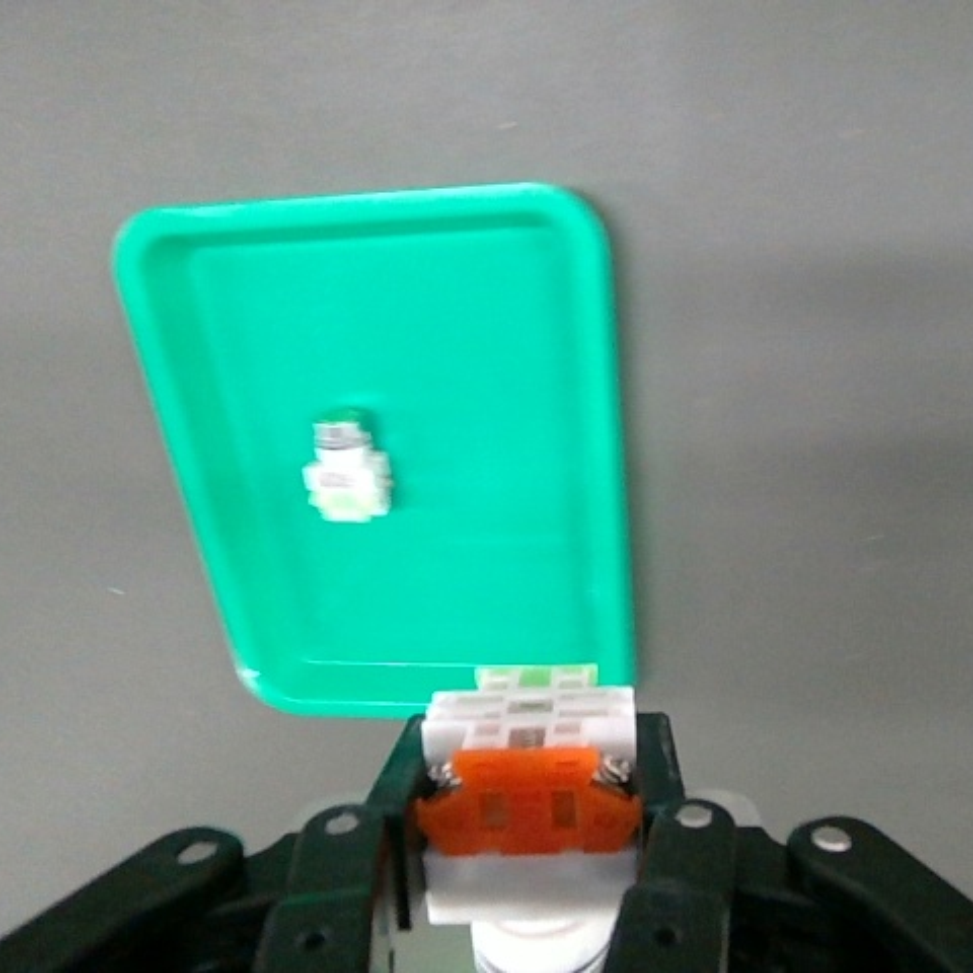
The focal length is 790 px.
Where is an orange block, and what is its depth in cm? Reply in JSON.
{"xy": [524, 801], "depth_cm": 12.5}
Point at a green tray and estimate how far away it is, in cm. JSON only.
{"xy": [442, 313], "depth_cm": 43.4}
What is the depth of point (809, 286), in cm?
40.7
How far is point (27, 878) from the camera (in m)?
0.70
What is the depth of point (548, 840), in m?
0.13
